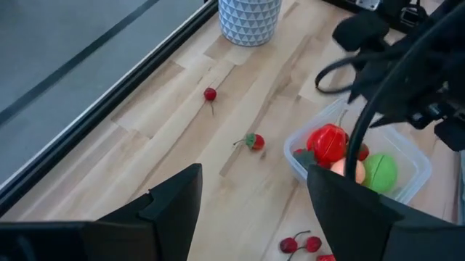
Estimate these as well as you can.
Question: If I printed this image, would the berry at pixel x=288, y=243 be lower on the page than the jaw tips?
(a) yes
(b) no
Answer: a

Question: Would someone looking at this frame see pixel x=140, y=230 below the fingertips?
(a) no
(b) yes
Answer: b

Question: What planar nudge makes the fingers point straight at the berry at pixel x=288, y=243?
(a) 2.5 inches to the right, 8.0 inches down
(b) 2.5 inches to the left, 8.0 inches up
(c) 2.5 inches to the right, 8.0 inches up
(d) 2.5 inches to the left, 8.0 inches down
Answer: a

